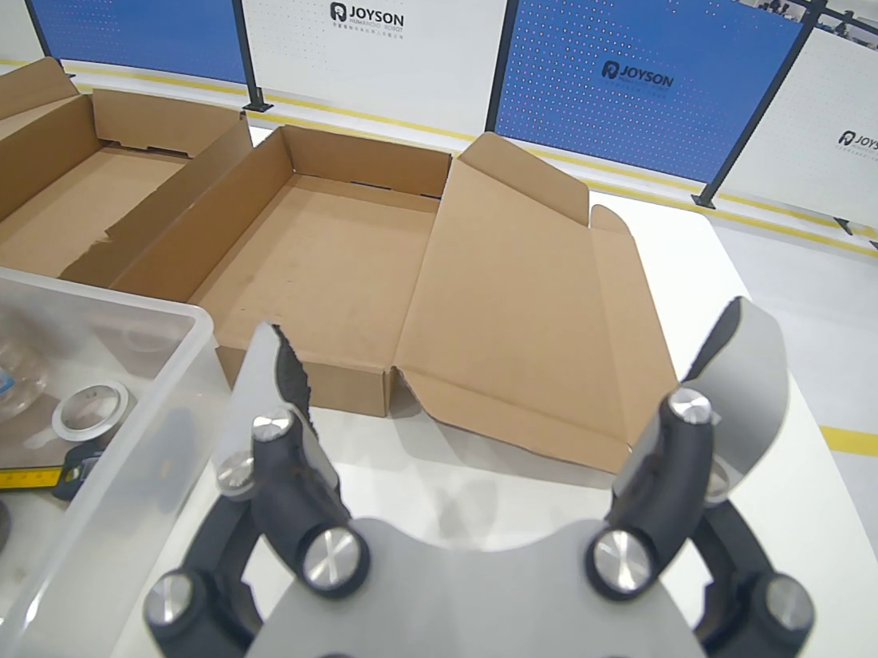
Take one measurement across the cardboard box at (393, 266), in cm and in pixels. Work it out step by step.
Actual size ≈ 52.7 cm
Opposite edges: (136, 209), (659, 326)
Apparent size = √((659 - 136)² + (326 - 209)²) = 536 px
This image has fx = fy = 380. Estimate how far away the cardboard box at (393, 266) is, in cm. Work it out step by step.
Depth = focal length × actual size / apparent size = 380 × 52.7 / 536 = 37.4 cm
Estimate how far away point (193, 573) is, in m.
0.06
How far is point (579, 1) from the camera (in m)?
1.85
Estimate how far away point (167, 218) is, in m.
0.36
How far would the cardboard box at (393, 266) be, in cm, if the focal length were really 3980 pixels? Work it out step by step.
Depth = focal length × actual size / apparent size = 3980 × 52.7 / 536 = 391.3 cm
